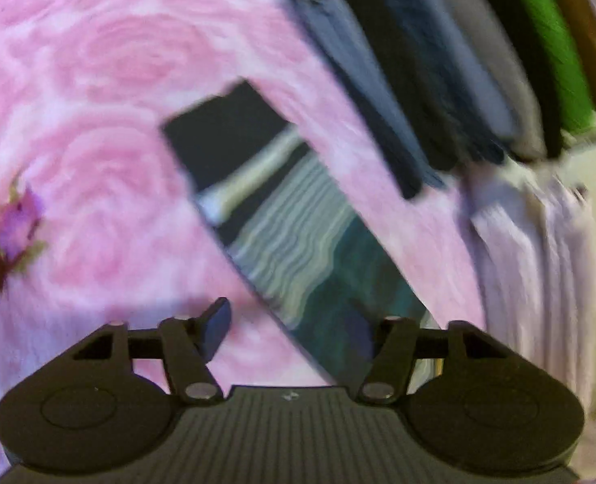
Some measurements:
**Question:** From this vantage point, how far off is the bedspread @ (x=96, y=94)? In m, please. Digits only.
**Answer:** 0.123

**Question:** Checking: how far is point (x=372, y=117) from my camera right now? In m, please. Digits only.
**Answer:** 0.307

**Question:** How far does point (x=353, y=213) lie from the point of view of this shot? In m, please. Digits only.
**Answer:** 0.252

